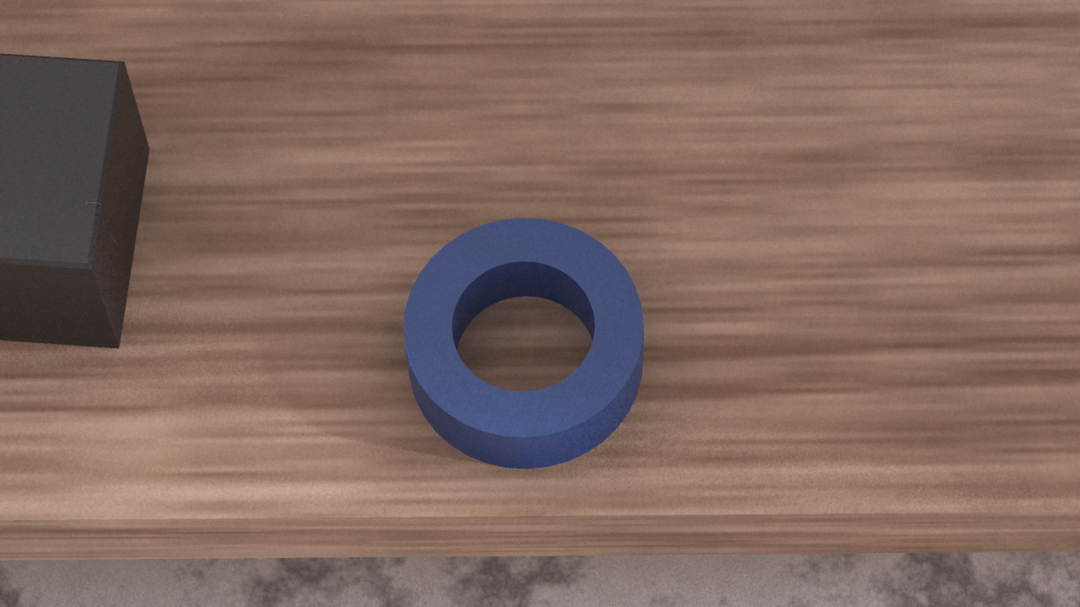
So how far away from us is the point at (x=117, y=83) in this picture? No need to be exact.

0.73 m

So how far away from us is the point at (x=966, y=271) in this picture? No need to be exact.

0.76 m

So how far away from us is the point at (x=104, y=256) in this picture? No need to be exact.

0.73 m

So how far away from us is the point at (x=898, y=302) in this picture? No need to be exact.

0.76 m

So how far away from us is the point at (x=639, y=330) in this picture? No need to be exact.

0.73 m

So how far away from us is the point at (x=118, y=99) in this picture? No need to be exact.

0.73 m

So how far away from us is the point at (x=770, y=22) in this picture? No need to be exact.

0.79 m

